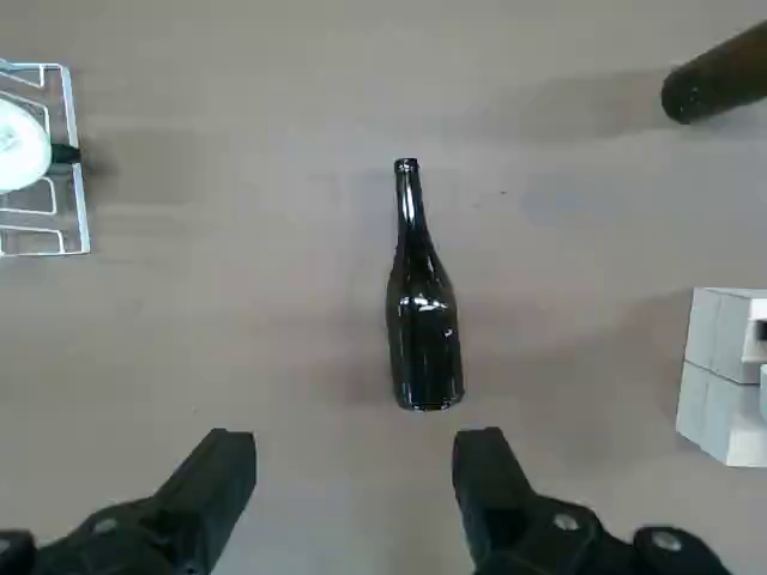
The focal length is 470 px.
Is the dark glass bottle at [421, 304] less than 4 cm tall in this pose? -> no
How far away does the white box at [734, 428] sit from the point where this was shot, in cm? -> 52.8 cm
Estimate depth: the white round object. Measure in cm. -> 46.8 cm
